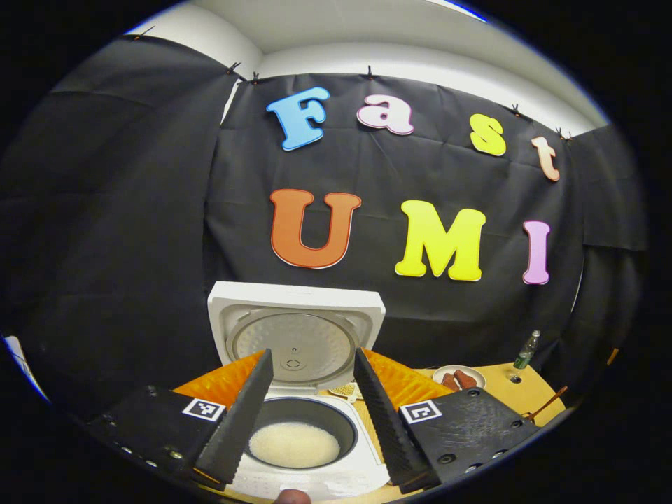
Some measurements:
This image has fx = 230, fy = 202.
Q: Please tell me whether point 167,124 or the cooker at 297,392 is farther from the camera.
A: Point 167,124.
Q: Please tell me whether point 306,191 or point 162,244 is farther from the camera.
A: Point 306,191.
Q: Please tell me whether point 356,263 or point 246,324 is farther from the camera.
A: Point 356,263.
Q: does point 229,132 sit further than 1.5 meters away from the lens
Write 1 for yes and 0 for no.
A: 0
